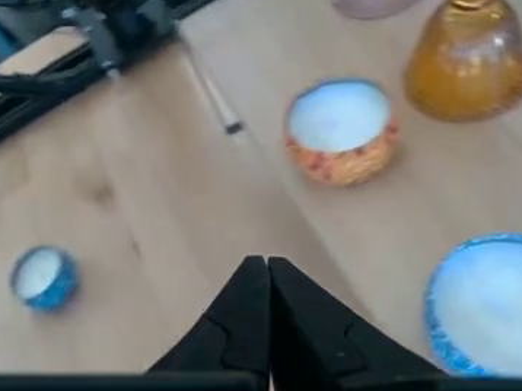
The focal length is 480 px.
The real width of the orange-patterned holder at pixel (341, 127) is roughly 59 mm.
